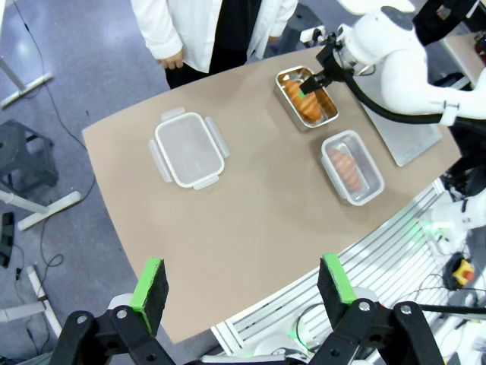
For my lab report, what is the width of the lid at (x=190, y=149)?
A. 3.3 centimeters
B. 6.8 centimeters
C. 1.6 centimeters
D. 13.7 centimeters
D
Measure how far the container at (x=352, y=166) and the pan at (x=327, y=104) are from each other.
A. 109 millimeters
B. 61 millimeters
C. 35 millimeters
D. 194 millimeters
D
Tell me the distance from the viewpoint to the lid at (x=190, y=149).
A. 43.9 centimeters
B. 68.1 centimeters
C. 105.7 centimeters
B
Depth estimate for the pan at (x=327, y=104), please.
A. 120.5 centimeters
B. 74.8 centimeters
B
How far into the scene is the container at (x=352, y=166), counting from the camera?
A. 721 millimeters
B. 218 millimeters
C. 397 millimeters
A
